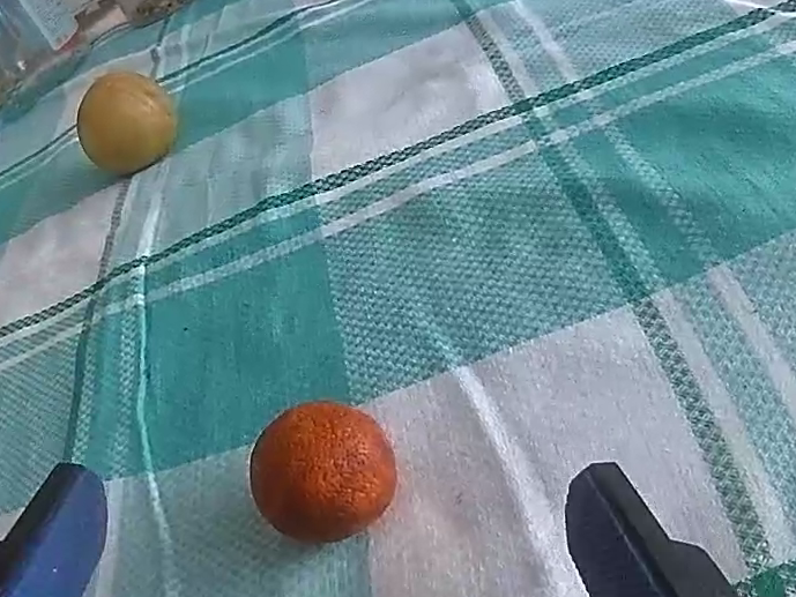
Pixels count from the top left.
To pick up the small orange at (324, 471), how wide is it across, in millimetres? 32 millimeters
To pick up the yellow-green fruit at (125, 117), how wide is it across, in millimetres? 48 millimeters
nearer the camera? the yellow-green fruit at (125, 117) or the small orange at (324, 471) the small orange
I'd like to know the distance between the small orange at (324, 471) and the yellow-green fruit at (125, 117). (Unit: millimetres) 225 millimeters
